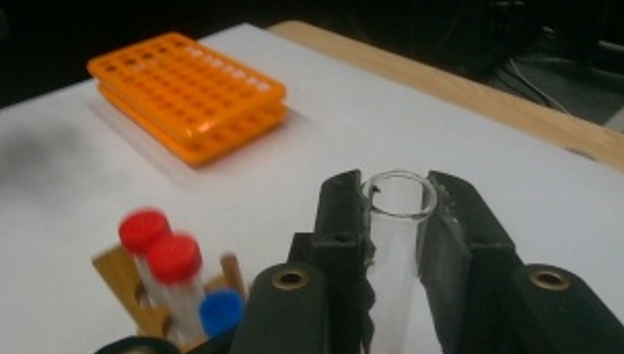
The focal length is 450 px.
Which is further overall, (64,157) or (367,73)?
(367,73)

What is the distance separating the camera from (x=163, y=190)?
431 mm

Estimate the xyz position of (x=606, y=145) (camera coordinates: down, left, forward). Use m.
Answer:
(-0.034, -0.312, 0.447)

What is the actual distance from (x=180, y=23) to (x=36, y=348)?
112.2 cm

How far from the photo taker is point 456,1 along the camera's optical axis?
1.532 metres

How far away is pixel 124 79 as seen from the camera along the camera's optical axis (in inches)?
20.47

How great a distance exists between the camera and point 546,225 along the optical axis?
34.6cm

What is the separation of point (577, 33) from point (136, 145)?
1.735 metres

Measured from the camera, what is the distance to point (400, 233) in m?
0.085

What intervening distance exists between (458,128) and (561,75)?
1.668m

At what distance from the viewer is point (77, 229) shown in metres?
0.401

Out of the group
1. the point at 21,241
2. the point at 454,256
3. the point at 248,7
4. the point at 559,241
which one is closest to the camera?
the point at 454,256

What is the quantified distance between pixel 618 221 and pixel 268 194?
0.296 meters

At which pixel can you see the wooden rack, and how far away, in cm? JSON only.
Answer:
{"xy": [124, 274], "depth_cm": 24.0}

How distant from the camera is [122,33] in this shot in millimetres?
1160

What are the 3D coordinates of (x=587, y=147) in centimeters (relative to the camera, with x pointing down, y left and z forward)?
(-3.2, -29.2, 44.9)

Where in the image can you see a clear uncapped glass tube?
[394,278]

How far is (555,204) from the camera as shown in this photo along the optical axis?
363mm

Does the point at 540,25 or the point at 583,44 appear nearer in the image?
the point at 583,44
